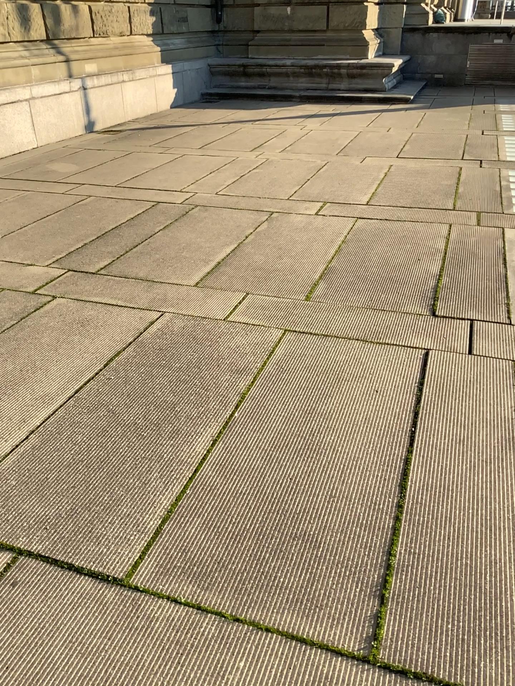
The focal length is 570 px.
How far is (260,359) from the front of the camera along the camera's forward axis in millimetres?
2826

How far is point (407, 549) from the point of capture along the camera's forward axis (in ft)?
5.83

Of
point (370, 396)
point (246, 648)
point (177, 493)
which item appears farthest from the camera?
point (370, 396)

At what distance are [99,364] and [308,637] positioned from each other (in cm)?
179

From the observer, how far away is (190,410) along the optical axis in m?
2.45

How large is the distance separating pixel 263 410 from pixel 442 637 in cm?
115

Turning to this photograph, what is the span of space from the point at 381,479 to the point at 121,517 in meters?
0.93

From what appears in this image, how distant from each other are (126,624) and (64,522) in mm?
489

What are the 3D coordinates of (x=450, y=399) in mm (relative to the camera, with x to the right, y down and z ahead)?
(847, 278, 2473)

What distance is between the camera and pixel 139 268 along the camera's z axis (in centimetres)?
392

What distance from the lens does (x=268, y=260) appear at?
399cm

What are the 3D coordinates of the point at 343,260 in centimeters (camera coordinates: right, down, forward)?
(61, -53, 396)

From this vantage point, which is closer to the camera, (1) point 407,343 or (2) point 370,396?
(2) point 370,396

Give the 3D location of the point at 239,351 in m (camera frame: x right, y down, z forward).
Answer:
(-0.09, 0.08, 2.90)

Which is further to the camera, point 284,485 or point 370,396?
point 370,396

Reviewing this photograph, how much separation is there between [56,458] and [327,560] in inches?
44.0

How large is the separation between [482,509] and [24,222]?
4.41 metres

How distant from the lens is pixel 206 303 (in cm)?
340

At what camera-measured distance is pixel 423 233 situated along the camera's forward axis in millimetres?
4363

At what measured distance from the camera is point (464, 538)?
1.81 metres

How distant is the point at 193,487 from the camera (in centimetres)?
206

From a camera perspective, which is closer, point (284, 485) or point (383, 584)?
point (383, 584)

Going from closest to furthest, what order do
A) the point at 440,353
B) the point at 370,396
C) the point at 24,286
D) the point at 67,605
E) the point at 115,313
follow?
the point at 67,605 → the point at 370,396 → the point at 440,353 → the point at 115,313 → the point at 24,286
